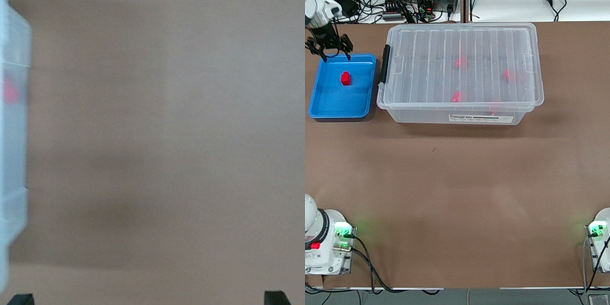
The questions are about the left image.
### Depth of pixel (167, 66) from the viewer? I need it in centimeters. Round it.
It's about 58 cm away.

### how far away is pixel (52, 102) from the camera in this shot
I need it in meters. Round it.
0.61 m from the camera.

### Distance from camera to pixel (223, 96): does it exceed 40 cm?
Yep

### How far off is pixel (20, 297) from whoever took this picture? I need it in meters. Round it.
Somewhere near 0.15 m.

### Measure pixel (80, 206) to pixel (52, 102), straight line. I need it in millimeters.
About 169 mm.

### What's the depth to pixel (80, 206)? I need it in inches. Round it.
Roughly 25 in.

